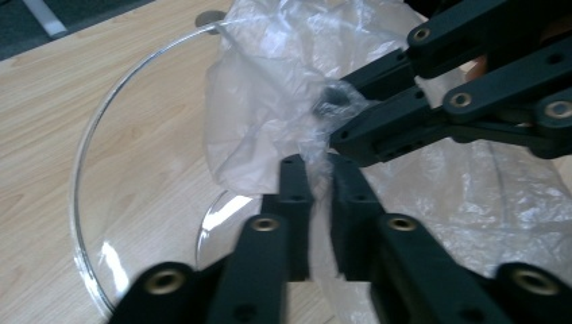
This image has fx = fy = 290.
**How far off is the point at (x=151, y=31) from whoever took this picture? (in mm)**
about 371 mm

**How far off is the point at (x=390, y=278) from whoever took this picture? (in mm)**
about 66 mm

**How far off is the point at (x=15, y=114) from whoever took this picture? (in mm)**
about 295 mm

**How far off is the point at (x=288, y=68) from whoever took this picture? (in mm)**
about 114 mm

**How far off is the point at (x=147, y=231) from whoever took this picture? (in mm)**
about 249 mm

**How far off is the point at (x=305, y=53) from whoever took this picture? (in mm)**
about 137 mm

